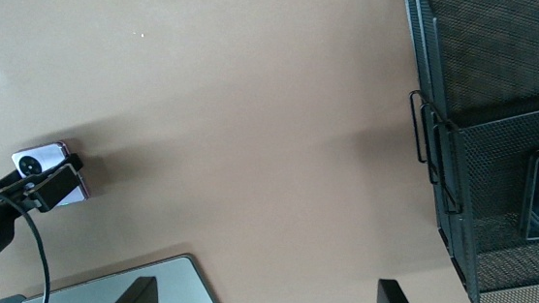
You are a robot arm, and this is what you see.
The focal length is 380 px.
Question: Measuring sideways from the small pale phone at (51, 154), which edge of the frame, left or right, could a ruler reach in the shortest distance? Format: JSON
Answer: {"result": "left"}

Question: If the small pale phone at (51, 154) were moved to the opposite side of the gripper, would it then be to the right of the gripper from the camera's view? Format: JSON
Answer: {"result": "yes"}

